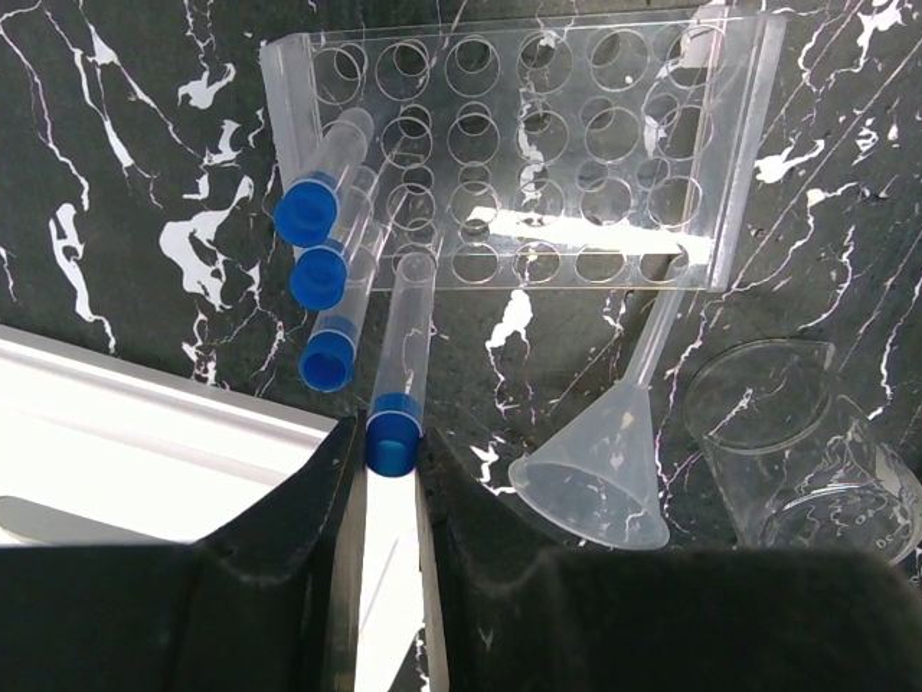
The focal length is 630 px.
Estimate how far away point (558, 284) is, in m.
0.23
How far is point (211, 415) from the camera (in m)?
0.27
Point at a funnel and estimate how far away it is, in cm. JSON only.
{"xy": [584, 482], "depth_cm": 25.3}
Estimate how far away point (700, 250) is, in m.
0.21
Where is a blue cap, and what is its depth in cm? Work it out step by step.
Pixel: (324, 366)
Edges: (327, 332), (327, 391)
Apparent span = 391 - 332 = 59 px
Real span ≈ 1.4 cm
Distance = focal length * real span / apparent span = 630 * 1.4 / 59 = 14.9 cm
